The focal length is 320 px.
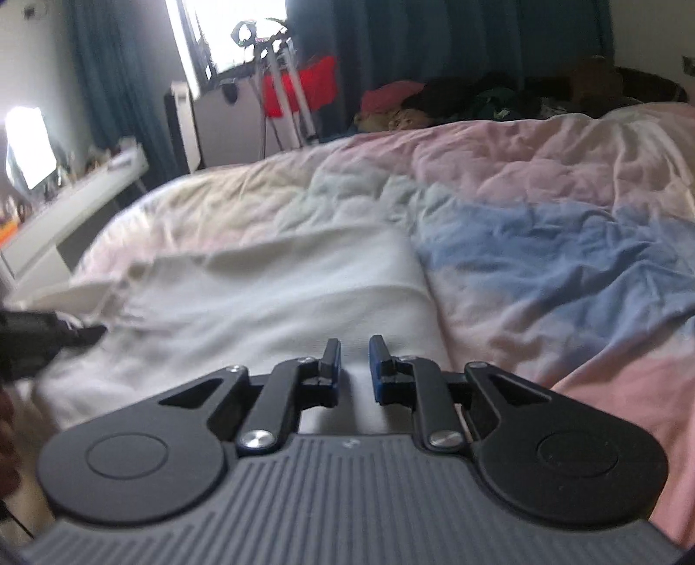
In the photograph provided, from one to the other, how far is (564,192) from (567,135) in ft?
0.595

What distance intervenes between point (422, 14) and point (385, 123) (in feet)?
1.980

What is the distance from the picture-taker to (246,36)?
0.864 m

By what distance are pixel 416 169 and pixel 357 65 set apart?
115.1 centimetres

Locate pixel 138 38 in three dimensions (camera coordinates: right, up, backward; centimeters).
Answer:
(-121.0, 131.9, -112.9)

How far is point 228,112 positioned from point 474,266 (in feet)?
5.556

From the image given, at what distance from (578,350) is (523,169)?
32.1 cm

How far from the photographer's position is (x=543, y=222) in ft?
0.979

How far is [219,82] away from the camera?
4.718 ft

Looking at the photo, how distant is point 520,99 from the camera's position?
40.75 inches

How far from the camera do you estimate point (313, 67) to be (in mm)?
1065

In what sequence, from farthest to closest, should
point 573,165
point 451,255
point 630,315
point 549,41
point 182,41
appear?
point 182,41 → point 549,41 → point 573,165 → point 451,255 → point 630,315

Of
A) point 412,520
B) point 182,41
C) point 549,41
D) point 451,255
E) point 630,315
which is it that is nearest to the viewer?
point 412,520

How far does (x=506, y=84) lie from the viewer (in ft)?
3.808

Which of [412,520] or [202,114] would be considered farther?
[202,114]

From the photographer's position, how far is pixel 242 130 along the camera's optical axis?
60.81 inches

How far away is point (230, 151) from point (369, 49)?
92.4 cm

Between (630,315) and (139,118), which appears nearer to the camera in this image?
(630,315)

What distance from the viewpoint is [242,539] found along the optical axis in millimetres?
32

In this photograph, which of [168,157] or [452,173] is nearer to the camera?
[452,173]

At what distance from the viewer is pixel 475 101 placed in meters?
1.063

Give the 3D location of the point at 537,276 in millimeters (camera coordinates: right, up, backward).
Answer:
(152, -2, -237)

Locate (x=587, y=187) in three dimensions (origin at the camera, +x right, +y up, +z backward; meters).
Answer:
(0.312, 0.116, -0.339)
